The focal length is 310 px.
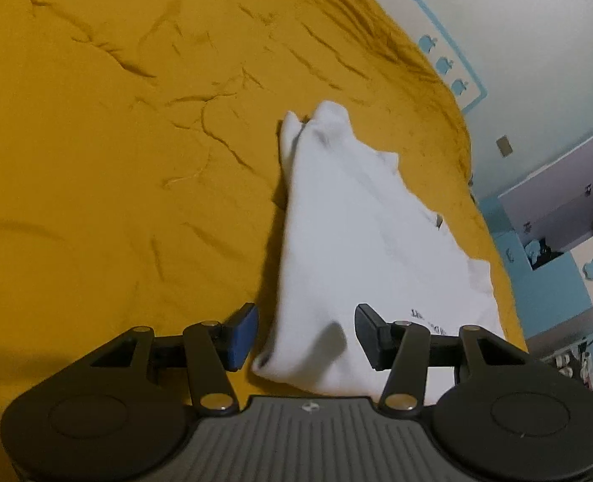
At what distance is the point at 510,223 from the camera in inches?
71.20

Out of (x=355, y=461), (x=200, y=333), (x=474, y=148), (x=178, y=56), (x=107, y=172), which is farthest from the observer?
(x=474, y=148)

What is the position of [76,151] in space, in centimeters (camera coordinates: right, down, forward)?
(-11.2, -4.4, 12.6)

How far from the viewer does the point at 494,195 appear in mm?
2046

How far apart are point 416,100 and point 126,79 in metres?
1.46

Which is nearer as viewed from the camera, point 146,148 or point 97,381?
point 97,381

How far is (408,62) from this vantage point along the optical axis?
1325 millimetres

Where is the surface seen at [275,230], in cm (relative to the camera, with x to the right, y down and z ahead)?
(-1.4, -0.7, 21.6)

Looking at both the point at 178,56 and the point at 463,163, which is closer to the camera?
the point at 178,56

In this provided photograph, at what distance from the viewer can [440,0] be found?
1.29m

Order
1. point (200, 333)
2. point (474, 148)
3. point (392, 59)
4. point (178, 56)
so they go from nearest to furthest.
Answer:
point (200, 333) < point (178, 56) < point (392, 59) < point (474, 148)

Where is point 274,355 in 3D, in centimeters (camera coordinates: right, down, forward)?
(-1.1, 5.4, 14.2)

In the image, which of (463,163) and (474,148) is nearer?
(463,163)

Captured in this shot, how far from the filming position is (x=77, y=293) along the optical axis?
0.10 m

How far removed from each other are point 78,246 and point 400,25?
1.94 meters

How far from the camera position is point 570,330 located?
50.92 inches

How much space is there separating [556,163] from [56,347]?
217.7cm

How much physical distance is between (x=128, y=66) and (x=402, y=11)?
1.84 meters

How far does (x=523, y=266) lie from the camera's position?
159.7 cm

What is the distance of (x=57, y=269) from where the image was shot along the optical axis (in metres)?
0.10

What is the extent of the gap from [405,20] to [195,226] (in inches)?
74.66

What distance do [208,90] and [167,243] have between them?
0.15m

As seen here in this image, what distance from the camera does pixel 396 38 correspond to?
1248 mm
